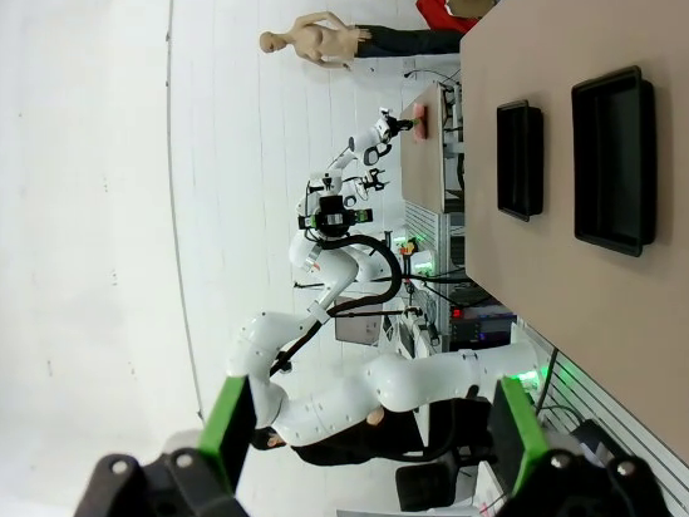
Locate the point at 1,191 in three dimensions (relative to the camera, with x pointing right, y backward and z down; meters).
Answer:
(-3.259, -3.338, -0.634)

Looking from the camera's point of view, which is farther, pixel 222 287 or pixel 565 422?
pixel 222 287

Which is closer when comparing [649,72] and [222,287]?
[649,72]

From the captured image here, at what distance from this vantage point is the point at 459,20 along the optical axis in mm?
2903

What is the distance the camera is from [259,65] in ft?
11.493

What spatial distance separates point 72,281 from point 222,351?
5.099 feet

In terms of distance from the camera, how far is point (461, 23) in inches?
114.71

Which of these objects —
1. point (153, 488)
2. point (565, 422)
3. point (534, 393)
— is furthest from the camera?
point (534, 393)

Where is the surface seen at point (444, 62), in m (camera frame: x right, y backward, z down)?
(0.866, -3.611, -1.728)

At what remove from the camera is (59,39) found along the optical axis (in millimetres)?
3182

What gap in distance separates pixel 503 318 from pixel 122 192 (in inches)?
124.13

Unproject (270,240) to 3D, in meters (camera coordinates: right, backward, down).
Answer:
(-0.628, -3.762, -0.154)

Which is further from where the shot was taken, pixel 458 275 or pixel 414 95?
pixel 414 95

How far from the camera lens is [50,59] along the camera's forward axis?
3205mm

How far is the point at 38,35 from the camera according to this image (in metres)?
3.141

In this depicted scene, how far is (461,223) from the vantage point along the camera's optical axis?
2.056m

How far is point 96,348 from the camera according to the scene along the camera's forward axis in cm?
368.1

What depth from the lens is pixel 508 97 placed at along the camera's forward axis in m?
0.746

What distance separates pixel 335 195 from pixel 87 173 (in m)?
3.383

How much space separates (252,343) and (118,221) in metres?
3.099

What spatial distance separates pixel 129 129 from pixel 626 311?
12.681ft

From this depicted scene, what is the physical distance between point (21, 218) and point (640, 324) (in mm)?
4504

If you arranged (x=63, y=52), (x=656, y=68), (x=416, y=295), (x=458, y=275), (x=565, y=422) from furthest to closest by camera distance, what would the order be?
(x=63, y=52), (x=416, y=295), (x=458, y=275), (x=565, y=422), (x=656, y=68)
